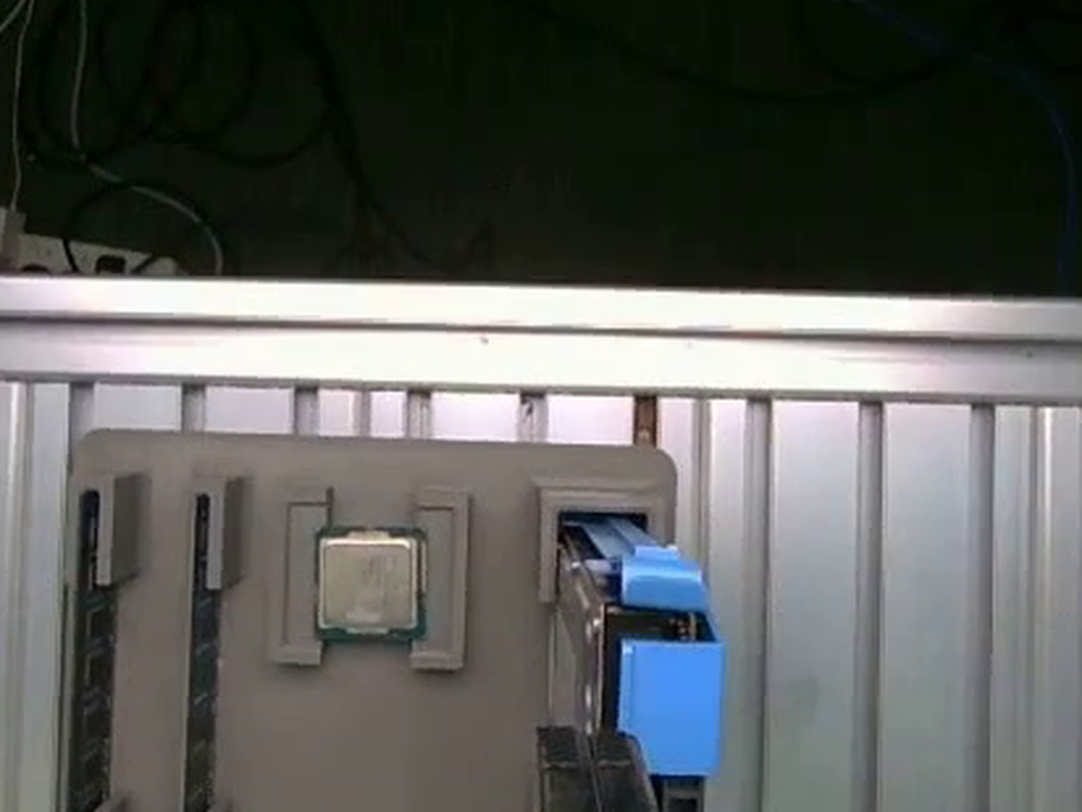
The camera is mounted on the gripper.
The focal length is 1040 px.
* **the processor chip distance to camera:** 34.3 cm
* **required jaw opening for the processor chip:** 3.5 cm
